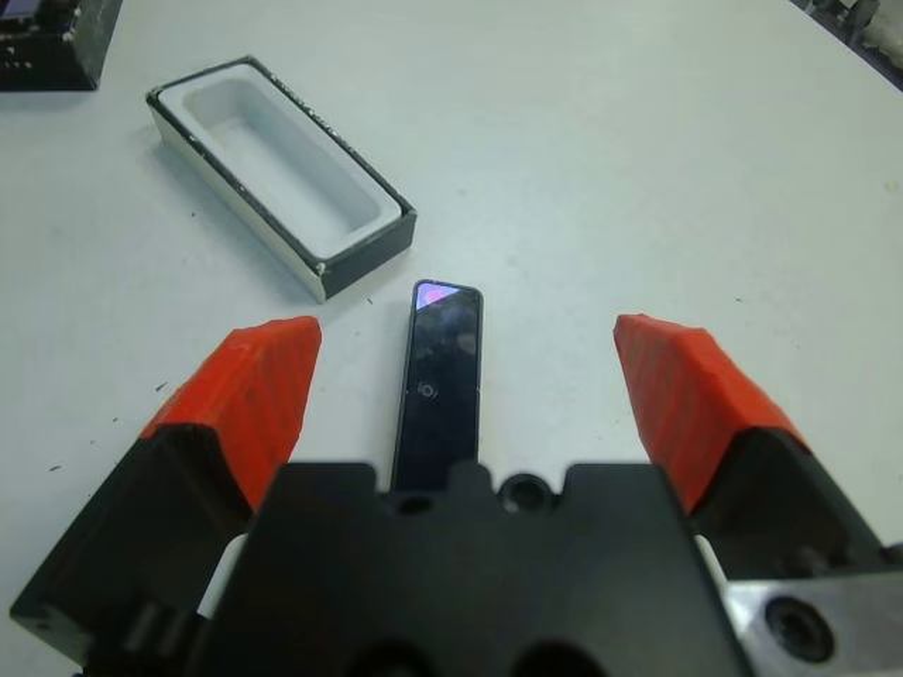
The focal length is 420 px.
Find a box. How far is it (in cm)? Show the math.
Pixel: (232, 189)
Endpoints: (193, 75), (378, 267)
Size in pixels = sqrt((378 - 193)^2 + (267 - 75)^2) = 267 px
Physical size: about 10.5 cm
Distance = focal length * physical size / size in pixels = 420 * 10.5 / 267 = 16.5 cm
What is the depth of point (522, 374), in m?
0.17
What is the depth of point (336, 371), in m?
0.15
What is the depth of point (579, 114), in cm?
24.1
